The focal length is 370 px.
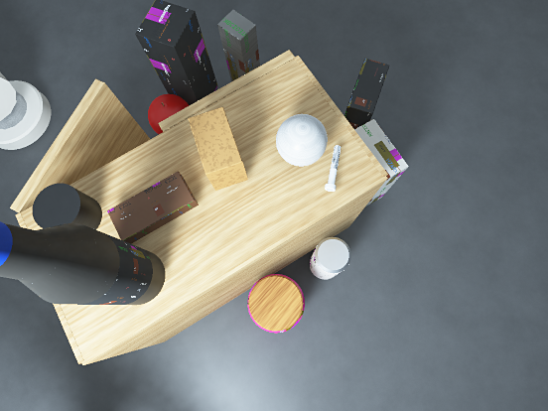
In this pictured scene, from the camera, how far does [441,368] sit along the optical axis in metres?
0.610

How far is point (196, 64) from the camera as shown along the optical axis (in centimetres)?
64.0

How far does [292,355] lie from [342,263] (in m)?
0.207

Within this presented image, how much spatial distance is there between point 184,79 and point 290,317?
438 mm

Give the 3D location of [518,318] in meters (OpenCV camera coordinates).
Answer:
(0.414, 0.191, 0.628)

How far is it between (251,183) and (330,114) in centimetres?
12.7

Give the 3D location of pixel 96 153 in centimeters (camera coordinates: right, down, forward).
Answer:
(-25.1, -7.4, 51.4)

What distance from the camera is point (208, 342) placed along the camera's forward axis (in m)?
0.632

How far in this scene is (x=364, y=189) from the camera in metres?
0.420

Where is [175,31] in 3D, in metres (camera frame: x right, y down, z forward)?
(-0.152, -0.268, 0.563)

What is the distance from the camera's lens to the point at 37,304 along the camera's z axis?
2.161 ft

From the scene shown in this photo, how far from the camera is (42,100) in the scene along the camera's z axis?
737 mm

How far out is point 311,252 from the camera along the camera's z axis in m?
0.668

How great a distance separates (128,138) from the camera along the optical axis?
57.0 centimetres

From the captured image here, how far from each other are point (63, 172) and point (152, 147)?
130 millimetres

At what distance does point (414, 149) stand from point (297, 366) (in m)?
0.456

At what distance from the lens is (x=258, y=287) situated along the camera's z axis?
0.519 metres

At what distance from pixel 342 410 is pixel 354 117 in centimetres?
47.2
